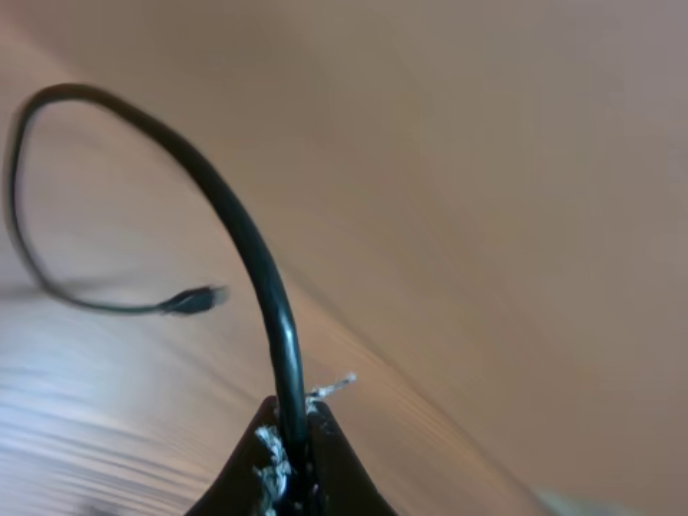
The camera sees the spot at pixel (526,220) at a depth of 42 centimetres.
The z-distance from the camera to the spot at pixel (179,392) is 47 centimetres.
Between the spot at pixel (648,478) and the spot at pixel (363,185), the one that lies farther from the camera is the spot at pixel (648,478).
